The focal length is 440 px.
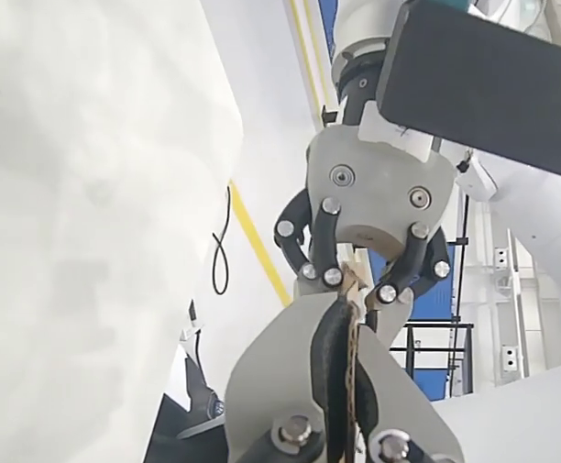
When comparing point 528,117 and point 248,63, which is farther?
point 248,63

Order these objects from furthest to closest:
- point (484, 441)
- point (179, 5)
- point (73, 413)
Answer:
1. point (179, 5)
2. point (484, 441)
3. point (73, 413)

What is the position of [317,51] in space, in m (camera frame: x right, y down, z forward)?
(0.279, -1.270, 3.463)

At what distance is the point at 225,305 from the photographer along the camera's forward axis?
6.339 ft

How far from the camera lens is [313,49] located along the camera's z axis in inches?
136.54

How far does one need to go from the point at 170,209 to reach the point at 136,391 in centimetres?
20.6

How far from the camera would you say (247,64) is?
235.0 cm

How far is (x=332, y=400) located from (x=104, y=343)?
1.149 feet

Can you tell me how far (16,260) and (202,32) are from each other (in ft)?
1.353

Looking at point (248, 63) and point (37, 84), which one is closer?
point (37, 84)

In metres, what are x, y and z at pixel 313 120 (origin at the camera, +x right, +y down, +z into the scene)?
(0.252, -0.792, 3.429)

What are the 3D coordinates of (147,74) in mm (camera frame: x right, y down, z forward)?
(-133, -156, 510)

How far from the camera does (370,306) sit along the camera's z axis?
0.209 metres

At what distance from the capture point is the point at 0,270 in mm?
321

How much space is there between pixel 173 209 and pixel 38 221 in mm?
196

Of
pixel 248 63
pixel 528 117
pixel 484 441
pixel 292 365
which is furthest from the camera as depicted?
pixel 248 63

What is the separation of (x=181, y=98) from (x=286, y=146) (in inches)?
89.26

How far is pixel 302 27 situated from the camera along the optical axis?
3.234m

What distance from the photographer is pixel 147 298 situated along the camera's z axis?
47.4 cm

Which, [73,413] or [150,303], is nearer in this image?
[73,413]

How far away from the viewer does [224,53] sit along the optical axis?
6.931 feet

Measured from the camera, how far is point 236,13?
225.8 centimetres

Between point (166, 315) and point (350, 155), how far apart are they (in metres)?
0.352
